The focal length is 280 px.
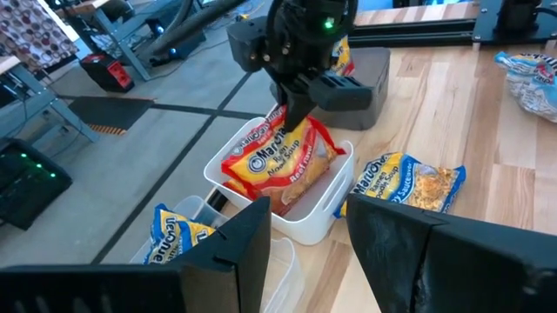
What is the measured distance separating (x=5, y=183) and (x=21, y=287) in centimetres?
249.6

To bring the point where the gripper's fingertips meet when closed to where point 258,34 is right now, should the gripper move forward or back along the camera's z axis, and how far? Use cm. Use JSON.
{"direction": "forward", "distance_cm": 14.7}

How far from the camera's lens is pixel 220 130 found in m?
1.904

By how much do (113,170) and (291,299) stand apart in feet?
6.724

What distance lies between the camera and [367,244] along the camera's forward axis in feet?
0.272

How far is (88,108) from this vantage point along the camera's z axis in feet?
9.439

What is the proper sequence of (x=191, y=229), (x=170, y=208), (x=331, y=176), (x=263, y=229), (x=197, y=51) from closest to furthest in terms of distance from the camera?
(x=263, y=229) < (x=191, y=229) < (x=331, y=176) < (x=170, y=208) < (x=197, y=51)

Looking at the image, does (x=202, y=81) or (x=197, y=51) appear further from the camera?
(x=197, y=51)

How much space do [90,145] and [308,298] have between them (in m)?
2.609

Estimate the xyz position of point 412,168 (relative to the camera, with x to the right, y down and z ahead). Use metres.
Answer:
(0.181, 0.012, 0.385)

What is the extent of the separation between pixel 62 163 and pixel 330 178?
8.713 ft

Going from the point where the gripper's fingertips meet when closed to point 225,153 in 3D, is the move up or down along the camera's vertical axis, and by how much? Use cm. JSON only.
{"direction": "up", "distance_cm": 2.9}

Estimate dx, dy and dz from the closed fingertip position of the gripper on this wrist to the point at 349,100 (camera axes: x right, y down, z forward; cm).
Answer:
(5.3, -7.3, 15.0)

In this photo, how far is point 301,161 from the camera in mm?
384

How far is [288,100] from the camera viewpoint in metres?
0.330

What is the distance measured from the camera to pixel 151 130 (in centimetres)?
219.1

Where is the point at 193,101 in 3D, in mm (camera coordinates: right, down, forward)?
(-711, -471, 2288)

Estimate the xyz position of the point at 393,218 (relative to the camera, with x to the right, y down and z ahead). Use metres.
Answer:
(0.029, 0.016, 0.074)

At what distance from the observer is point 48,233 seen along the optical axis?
1765mm

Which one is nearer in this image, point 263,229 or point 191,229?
point 263,229

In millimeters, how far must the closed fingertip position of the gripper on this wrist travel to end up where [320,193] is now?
323

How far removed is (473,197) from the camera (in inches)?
14.10

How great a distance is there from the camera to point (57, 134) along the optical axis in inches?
94.41

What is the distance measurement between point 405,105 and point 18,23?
4.204 metres

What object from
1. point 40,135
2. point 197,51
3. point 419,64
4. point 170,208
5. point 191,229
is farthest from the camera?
point 197,51

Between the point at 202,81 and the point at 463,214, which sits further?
the point at 202,81

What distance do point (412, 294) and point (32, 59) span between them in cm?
448.6
